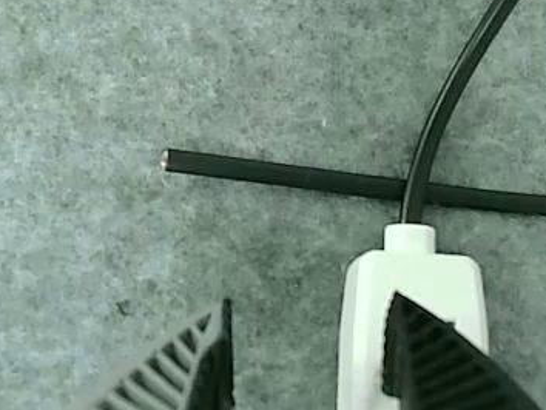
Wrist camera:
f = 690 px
* **direct distance the surface at (543, 347)–the surface at (278, 48):** 98 mm
* **distance from the surface at (215, 208) to the surface at (290, 259):** 22 mm
* **depth to the surface at (278, 48):** 172 mm
* **the surface at (93, 57) distance from viewpoint:** 170 mm
